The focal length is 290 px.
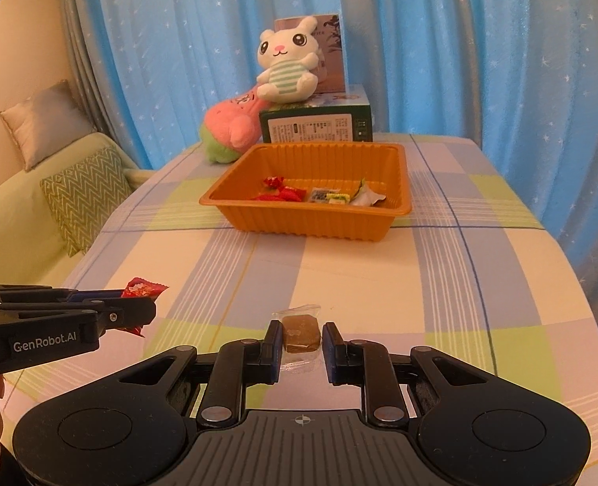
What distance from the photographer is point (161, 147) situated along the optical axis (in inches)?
49.10

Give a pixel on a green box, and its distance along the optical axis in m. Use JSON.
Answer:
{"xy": [317, 126], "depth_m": 0.495}

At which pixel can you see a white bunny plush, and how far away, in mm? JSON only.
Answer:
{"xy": [288, 67], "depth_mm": 467}

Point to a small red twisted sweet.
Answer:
(274, 182)

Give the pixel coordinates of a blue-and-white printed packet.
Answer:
(319, 195)

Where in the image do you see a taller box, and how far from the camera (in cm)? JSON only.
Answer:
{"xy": [331, 50], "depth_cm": 51.2}

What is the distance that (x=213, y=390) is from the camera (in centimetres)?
6.4

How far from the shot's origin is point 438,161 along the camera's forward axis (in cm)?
53.6

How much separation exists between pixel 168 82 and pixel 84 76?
594 millimetres

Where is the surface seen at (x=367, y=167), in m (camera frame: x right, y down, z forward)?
(0.115, -0.128, 0.477)

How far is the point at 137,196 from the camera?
1.927 ft

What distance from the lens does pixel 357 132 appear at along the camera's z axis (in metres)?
0.490

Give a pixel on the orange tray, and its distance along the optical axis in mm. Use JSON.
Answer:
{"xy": [263, 219], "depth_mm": 385}

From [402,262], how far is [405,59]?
62.8cm

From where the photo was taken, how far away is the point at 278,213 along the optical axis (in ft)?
1.197

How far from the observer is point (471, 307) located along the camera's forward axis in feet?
0.899

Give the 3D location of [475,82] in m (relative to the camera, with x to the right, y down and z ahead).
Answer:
(0.414, -0.386, 0.528)

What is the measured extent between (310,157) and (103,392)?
0.486m

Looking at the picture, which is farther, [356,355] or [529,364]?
[529,364]

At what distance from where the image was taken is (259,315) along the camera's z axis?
0.310 m

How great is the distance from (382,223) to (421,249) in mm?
67

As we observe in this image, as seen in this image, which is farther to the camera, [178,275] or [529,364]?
[178,275]

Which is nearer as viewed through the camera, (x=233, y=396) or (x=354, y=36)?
(x=233, y=396)
